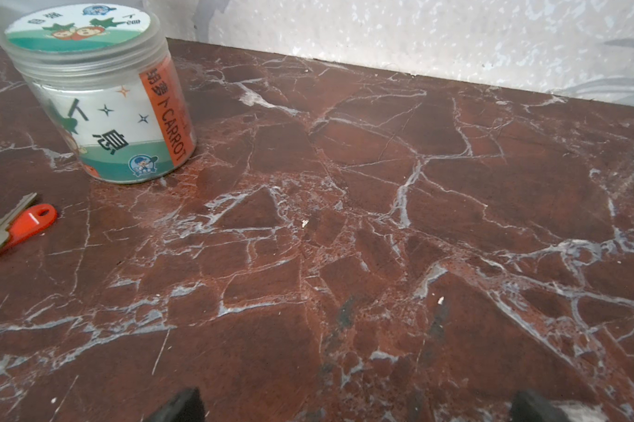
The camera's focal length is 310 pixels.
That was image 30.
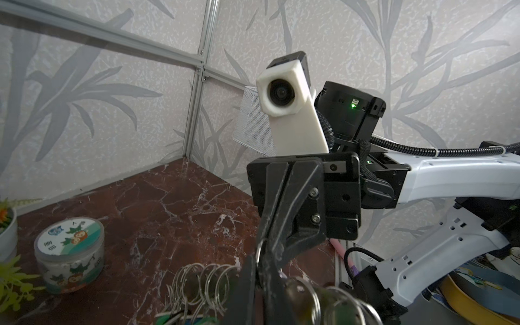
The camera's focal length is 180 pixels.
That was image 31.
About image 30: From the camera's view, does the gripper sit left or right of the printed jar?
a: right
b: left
a
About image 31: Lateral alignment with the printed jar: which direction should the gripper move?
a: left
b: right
a
